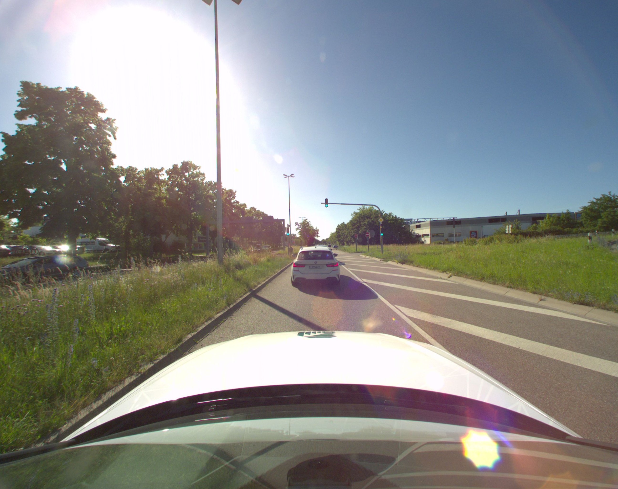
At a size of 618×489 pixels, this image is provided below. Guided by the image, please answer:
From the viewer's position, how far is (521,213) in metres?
64.4

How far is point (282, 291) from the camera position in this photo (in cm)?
770

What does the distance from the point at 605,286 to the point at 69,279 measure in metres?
12.3

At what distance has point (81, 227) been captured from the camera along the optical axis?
852 inches

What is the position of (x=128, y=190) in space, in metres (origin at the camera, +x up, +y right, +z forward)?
(5.57, -19.97, 25.00)

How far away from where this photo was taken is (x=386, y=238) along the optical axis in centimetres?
7739

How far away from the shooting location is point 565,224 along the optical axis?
50.2 metres

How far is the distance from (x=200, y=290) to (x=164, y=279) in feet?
3.14

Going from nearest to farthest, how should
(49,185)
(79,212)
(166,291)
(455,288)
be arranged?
1. (166,291)
2. (455,288)
3. (49,185)
4. (79,212)

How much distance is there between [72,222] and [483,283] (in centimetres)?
3145

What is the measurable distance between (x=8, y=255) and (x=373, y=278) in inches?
1426

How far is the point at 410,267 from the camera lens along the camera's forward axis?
46.4 ft

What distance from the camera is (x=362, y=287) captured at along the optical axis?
8057 mm

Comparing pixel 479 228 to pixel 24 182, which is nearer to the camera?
pixel 24 182

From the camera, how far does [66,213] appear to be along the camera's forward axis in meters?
20.9

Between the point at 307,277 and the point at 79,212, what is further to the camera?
the point at 79,212

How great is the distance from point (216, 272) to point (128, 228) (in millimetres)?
30719

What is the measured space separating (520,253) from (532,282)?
7441 mm

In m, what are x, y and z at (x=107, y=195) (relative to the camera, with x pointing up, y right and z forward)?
(4.38, -19.33, 21.75)

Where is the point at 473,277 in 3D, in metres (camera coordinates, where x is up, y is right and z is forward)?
(-1.30, 6.20, 8.93)

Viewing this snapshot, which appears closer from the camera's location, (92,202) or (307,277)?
(307,277)

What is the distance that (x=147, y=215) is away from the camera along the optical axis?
1112 inches

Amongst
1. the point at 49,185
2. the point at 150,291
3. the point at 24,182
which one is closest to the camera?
the point at 150,291
